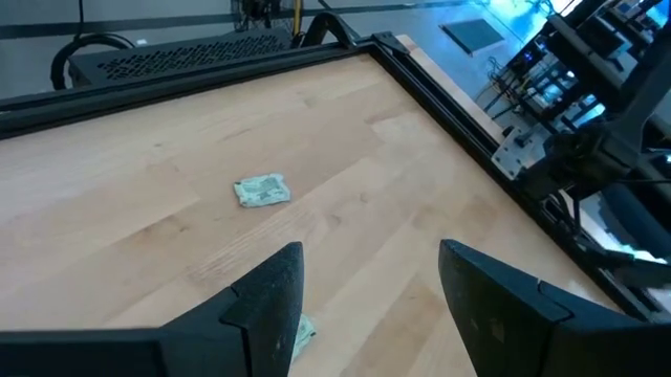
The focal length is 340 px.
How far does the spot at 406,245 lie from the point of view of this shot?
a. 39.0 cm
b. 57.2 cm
a
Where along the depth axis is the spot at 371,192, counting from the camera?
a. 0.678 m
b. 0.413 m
b
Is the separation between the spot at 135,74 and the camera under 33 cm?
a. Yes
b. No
b
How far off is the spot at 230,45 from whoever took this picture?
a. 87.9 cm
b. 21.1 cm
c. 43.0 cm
a
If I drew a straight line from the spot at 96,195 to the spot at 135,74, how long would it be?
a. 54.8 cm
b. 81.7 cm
a
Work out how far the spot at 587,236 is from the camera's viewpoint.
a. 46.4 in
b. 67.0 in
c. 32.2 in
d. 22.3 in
d
